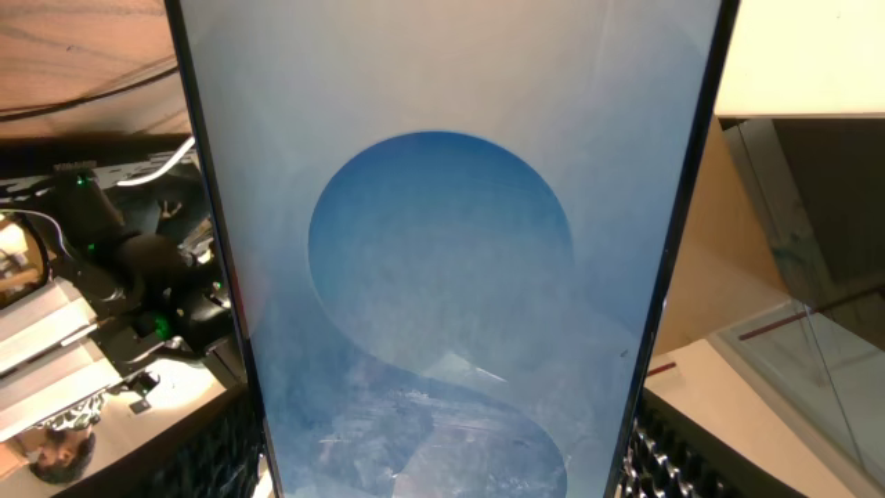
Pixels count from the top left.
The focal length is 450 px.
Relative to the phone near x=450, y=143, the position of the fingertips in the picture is lower.
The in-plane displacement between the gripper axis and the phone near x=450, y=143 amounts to 0.2 cm to the right and 5.7 cm up.
